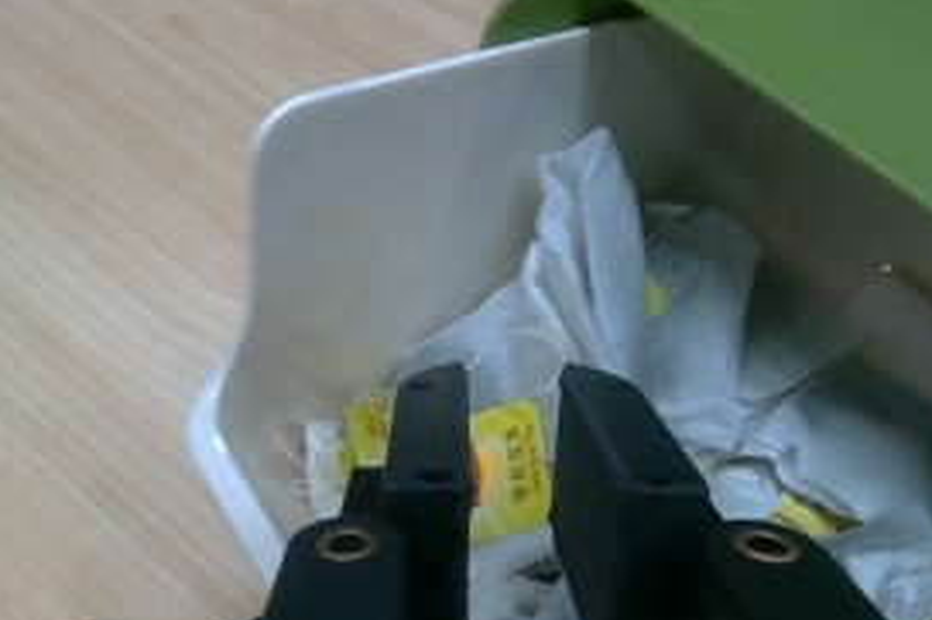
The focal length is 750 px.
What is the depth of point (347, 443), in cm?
16.6
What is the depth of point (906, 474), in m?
0.147
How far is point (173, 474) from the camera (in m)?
0.201
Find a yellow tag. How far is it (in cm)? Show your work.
Position in the image: (512, 505)
Edge pixels: (510, 405), (510, 532)
Size in pixels = 532 − 405 = 127 px
True size ≈ 2.6 cm
Distance = focal length × true size ÷ size in pixels = 750 × 2.6 ÷ 127 = 15.4 cm
